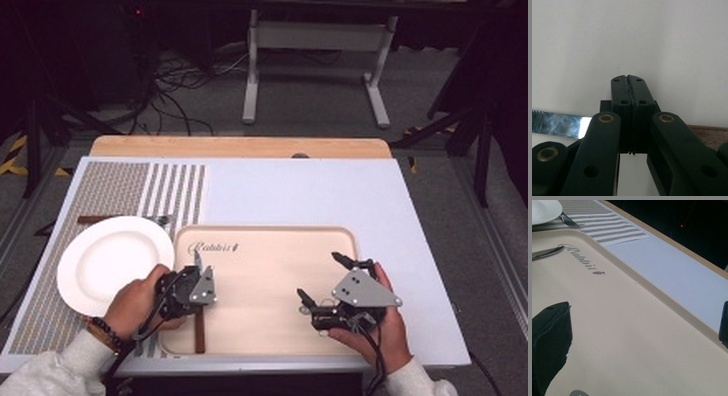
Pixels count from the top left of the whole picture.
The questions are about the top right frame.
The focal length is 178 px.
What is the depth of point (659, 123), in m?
0.073
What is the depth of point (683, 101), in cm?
10.3
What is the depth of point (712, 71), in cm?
10.1
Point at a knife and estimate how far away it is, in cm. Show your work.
Position in the image: (539, 123)
Opposite edges: (535, 132), (538, 111)
Size in the image = sqrt((538 - 535)^2 + (132 - 111)^2) = 21 px
Physical size ≈ 1.5 cm
Depth = focal length * physical size / size in the image = 178 * 1.5 / 21 = 12.7 cm
